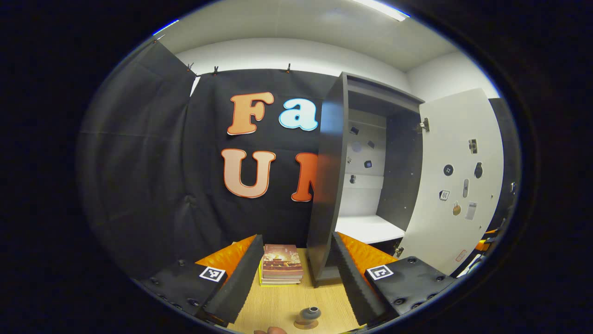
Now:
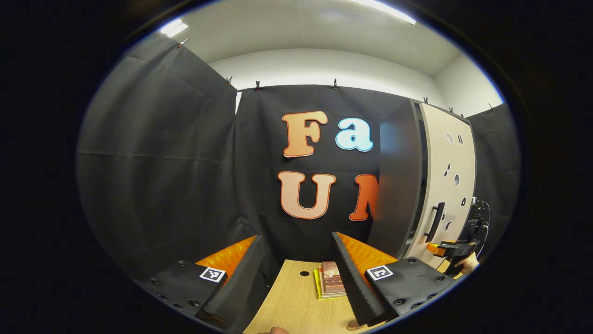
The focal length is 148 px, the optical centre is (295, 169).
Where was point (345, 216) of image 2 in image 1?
[287, 195]
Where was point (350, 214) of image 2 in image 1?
[292, 193]
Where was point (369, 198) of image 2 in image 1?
[310, 177]
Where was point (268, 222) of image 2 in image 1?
[214, 201]
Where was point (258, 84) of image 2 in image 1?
[216, 69]
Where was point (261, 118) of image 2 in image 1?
[212, 99]
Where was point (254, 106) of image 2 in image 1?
[208, 89]
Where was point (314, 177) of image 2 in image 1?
[254, 154]
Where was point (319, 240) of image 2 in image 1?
[260, 219]
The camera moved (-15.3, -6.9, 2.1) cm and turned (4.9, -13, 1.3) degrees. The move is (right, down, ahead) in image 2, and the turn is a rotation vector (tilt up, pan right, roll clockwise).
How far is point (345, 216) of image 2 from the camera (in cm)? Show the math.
Same point in image 1: (287, 195)
Lens distortion: too large to triangulate
Depth ≈ 81.2 cm
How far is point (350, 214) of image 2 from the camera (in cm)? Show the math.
Same point in image 1: (292, 193)
Lens distortion: too large to triangulate
Depth ≈ 80.9 cm
